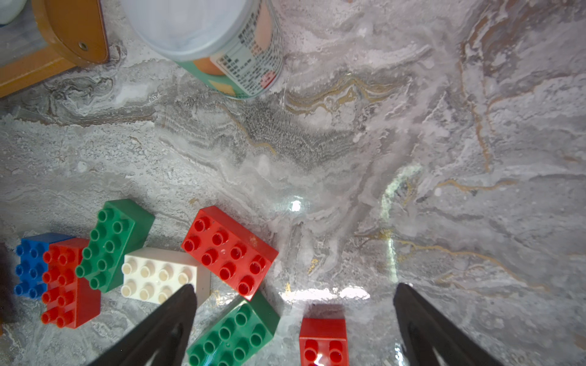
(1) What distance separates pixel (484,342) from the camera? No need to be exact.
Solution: Approximately 134 mm
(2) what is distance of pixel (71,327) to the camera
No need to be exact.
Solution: Approximately 171 mm
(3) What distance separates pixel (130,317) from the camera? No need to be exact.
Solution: Approximately 184 mm
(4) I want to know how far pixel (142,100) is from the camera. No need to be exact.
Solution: Approximately 179 mm
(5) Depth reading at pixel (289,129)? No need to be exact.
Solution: Approximately 155 mm
